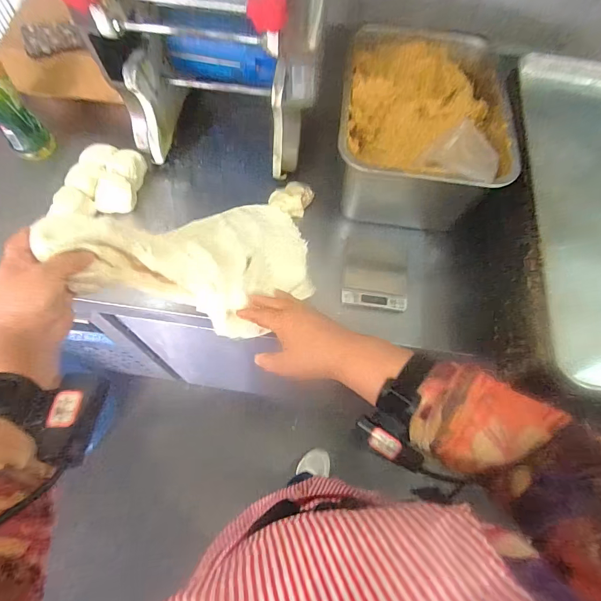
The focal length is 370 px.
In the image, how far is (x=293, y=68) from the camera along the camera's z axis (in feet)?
1.554

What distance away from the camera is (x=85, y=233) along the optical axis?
14.77 inches

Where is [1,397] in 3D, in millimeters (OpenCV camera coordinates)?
(-226, 73, 276)

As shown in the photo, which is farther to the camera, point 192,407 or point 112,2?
point 192,407

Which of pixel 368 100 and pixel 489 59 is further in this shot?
pixel 489 59

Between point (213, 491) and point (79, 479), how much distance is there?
40.8 centimetres

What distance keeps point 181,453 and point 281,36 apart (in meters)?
1.227

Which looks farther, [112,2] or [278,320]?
[112,2]

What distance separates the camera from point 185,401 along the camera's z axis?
128.8 centimetres

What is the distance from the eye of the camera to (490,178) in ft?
1.546

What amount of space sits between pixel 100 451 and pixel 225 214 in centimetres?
100.6

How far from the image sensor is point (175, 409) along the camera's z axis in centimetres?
127.7

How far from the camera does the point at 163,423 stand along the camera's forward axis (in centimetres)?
125.8

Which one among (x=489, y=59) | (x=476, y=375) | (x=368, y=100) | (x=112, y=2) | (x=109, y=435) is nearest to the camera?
(x=476, y=375)

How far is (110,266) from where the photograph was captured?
40.6cm

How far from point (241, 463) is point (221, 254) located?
0.986 m

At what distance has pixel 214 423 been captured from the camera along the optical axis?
1288 millimetres

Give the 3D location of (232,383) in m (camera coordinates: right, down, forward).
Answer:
(-0.247, 0.301, 1.318)

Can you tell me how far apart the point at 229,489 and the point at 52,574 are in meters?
0.513

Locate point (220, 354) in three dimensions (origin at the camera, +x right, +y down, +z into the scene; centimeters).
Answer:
(-29.0, 19.7, 131.8)

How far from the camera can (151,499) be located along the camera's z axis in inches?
46.45

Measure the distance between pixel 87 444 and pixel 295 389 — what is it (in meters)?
0.681

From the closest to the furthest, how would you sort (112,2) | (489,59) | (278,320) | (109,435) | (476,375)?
(476,375), (278,320), (112,2), (489,59), (109,435)
